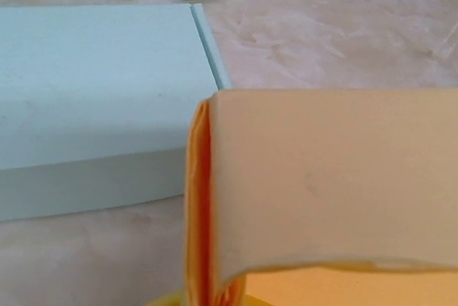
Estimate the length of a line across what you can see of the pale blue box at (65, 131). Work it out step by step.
True size ~ 10.9 cm
Edges: (63, 7), (67, 212)
Apparent size = sqrt((67 - 63)**2 + (212 - 7)**2) = 205 px
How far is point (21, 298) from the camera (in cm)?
17.0
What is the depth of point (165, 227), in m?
0.200
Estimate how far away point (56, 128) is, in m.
0.170
